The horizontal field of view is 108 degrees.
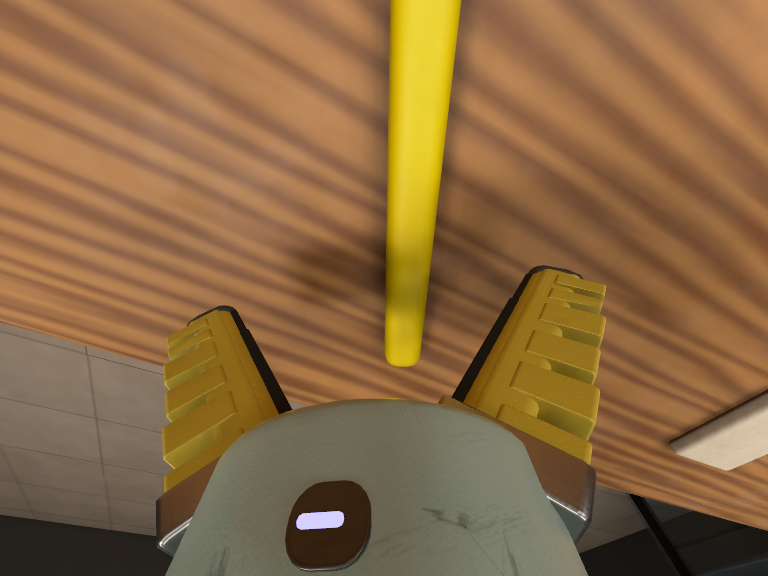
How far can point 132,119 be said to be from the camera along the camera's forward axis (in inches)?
4.42

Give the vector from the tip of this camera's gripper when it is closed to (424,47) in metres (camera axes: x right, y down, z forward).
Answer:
(0.014, -0.087, -0.031)

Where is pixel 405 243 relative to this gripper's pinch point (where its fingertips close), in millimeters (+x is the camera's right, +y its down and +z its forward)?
(11, -31, 5)

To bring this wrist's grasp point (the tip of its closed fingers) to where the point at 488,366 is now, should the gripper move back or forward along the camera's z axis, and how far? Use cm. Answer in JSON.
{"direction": "back", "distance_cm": 4.9}

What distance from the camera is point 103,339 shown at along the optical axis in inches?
6.97

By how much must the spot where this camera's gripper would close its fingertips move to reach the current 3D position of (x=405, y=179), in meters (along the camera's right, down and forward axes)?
(0.010, -0.054, -0.010)

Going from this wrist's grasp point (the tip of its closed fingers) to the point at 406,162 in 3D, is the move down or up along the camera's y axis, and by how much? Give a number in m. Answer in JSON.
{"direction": "up", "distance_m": 0.059}

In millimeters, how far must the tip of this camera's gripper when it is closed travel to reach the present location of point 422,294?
31

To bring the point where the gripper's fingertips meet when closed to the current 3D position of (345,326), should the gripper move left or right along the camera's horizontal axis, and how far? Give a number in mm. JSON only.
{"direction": "left", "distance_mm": 22}

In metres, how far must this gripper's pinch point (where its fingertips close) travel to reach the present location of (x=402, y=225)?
0.040

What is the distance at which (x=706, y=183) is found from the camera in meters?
0.126

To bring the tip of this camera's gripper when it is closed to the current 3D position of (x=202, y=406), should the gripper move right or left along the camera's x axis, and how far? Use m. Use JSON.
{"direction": "left", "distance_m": 0.044}

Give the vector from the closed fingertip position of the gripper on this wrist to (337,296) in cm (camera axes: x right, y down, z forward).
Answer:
(-2.5, -0.7, 4.2)

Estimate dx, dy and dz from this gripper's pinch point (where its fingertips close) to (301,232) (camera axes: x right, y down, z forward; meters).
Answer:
(-0.040, -0.040, 0.021)

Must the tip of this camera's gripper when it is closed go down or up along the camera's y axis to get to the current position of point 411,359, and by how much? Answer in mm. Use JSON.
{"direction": "down", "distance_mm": 30}

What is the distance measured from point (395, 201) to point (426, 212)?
0.014m

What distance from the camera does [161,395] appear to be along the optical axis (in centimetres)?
155.2

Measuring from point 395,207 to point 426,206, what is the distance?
0.013 metres

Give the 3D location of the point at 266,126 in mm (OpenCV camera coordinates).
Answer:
(-48, -66, 114)

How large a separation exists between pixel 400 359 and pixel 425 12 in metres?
0.147
